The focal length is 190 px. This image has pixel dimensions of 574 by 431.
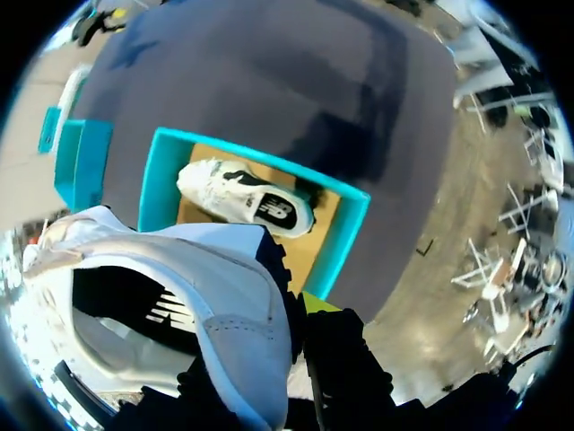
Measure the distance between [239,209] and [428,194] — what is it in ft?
1.418

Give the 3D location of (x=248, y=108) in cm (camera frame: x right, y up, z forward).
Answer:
(-8.1, 24.6, 36.2)

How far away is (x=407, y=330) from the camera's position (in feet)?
4.465

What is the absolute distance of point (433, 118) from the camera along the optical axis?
0.320 metres

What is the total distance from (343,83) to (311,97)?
84 mm

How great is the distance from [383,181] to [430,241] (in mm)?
1232

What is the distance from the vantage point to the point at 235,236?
107mm

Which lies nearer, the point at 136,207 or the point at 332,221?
the point at 332,221

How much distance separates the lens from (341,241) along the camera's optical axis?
0.292 metres

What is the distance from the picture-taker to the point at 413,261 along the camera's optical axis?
120.4 cm

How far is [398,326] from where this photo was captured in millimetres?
1349

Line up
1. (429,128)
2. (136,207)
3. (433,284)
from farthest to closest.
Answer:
(433,284) → (136,207) → (429,128)

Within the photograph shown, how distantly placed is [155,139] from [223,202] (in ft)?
0.576

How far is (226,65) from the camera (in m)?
0.337

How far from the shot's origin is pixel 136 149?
401 millimetres

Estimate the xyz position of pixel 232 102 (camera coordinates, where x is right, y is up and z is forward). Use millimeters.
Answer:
(-120, 266, 361)

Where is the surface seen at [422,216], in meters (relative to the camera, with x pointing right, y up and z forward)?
(0.338, 0.008, 0.379)

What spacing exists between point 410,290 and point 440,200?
769 mm

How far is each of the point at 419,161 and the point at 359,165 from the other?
163 mm

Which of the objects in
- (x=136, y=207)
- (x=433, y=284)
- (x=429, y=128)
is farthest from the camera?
(x=433, y=284)

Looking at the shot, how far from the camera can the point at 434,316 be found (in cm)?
131.6

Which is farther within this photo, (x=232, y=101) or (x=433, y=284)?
(x=433, y=284)
